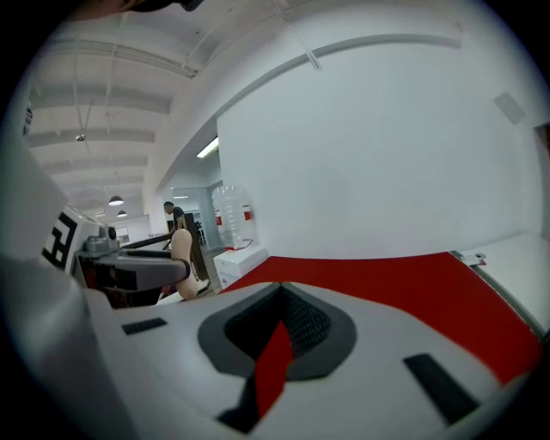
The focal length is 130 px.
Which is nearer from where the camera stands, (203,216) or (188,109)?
(188,109)

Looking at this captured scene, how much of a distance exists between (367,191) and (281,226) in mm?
556

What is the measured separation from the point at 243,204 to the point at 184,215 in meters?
1.457

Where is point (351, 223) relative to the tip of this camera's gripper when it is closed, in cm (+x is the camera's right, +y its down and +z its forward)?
(40.7, -2.8, 54.4)

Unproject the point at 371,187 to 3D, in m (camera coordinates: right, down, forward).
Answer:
(0.480, -0.156, 0.568)

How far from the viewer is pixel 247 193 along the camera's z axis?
3.173 feet

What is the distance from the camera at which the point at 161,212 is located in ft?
10.283

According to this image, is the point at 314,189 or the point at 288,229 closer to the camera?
the point at 314,189

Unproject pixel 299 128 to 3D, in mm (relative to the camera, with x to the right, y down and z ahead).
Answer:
(135, -547, 692)

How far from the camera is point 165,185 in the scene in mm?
2521

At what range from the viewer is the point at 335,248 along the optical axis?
2.344 ft

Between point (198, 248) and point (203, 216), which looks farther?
point (203, 216)

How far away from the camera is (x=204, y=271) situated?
74.50 inches

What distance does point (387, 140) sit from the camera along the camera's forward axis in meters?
0.480

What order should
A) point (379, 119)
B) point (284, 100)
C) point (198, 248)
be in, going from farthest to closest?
point (198, 248), point (284, 100), point (379, 119)

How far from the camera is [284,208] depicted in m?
0.836

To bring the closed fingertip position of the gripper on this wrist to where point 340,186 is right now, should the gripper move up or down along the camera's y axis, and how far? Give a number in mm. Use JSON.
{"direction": "up", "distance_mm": 226}

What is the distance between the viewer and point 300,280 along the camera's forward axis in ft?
1.954

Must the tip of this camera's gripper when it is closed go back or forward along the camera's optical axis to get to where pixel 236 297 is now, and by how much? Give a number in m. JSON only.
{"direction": "back", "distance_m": 0.033}

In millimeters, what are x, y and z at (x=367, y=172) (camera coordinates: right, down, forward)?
(459, -235, 566)

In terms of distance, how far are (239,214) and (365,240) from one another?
76.7 cm

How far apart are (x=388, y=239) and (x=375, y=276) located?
22.5cm

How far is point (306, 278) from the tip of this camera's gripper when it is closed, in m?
0.578

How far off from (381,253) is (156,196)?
4867 mm

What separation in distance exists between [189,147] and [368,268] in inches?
87.67

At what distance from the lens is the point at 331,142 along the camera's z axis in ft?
2.047

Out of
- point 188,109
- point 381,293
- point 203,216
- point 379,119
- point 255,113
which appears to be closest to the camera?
point 381,293
